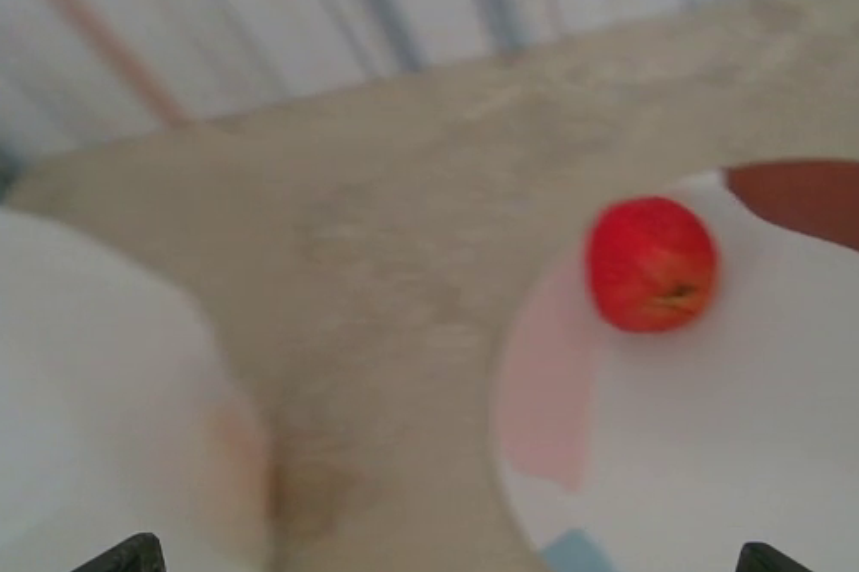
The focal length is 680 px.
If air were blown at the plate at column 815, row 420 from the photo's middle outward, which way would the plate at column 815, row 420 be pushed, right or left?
Right

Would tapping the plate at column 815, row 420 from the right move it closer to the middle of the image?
Yes

